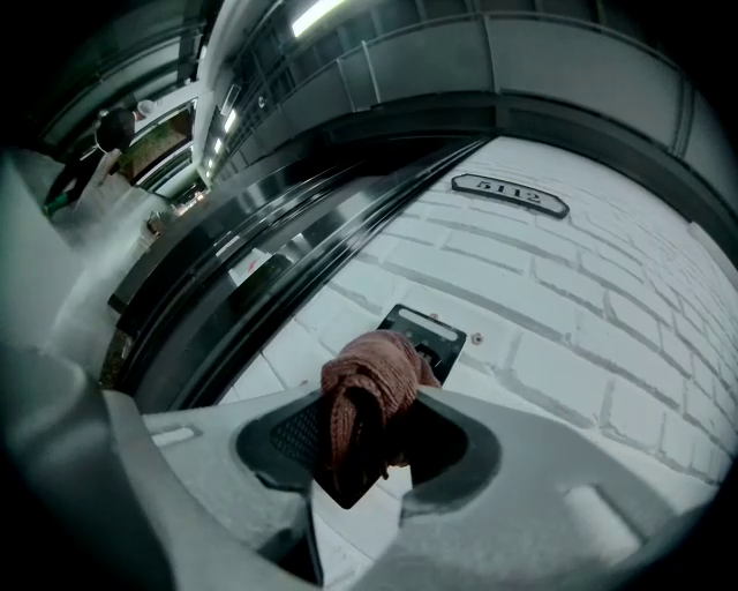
Nearer to camera: the small dark number plate seen at 510,193, or the reddish-brown cloth seen at 370,380?
The reddish-brown cloth.
What's the camera's distance to pixel 477,225?
247 millimetres.
i need the depth for pixel 468,176
357 millimetres.
Range to pixel 379,283?
221 millimetres.
Give me the range from the camera to pixel 363,176.
1218 millimetres.
Which lies at the greater depth: pixel 299,369 or pixel 391,396?
Pixel 299,369.
Find the distance between pixel 339,179 and the camera.
1115 millimetres.
